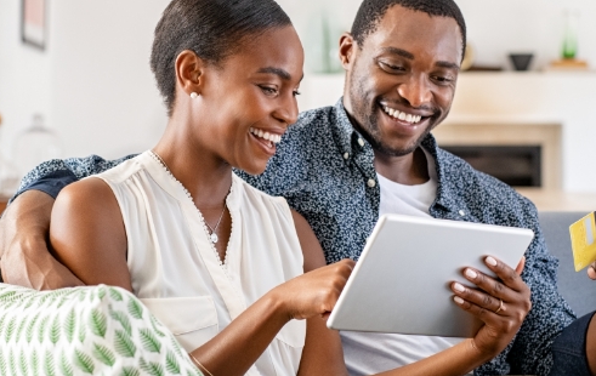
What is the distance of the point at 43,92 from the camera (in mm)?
5887

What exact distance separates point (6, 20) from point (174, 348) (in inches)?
178

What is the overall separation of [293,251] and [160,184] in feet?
0.78

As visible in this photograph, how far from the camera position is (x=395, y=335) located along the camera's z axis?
168 centimetres

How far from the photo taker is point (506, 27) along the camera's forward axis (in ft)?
20.9

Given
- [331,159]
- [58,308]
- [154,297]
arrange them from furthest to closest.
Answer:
1. [331,159]
2. [154,297]
3. [58,308]

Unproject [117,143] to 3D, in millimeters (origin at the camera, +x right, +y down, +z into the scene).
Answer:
(-1198, -293, 6339)

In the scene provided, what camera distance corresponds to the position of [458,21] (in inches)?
72.5

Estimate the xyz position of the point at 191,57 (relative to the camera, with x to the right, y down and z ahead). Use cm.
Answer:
(-15, -19, 139)

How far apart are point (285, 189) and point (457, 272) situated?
56 centimetres

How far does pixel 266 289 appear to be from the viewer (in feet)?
4.66

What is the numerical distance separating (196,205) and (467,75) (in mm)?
4980

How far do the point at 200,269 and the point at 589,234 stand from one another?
0.60 m

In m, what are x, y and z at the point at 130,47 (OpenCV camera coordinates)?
(-1.10, -0.92, 6.31)

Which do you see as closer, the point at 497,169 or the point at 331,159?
the point at 331,159

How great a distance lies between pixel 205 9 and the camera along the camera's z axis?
1391 mm

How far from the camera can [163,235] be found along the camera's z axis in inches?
52.9

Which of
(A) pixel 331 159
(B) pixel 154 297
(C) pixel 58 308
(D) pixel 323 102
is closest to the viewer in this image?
(C) pixel 58 308

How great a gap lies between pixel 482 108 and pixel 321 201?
468cm

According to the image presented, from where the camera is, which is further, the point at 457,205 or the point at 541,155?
the point at 541,155

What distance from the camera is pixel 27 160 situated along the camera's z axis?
16.0 ft

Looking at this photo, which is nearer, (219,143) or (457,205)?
(219,143)

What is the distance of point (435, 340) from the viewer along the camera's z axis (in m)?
1.72
